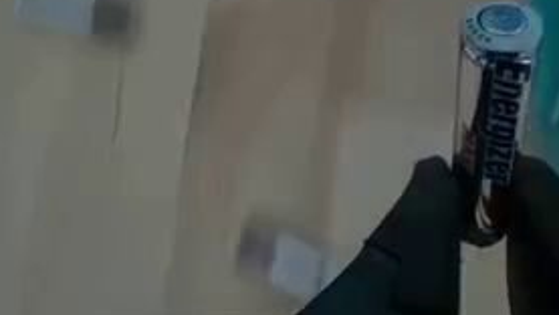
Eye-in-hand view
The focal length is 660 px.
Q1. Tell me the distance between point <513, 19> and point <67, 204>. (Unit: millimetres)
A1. approximately 186 mm

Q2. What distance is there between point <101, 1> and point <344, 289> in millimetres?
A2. approximately 207 mm

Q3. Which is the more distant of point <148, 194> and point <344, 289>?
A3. point <148, 194>

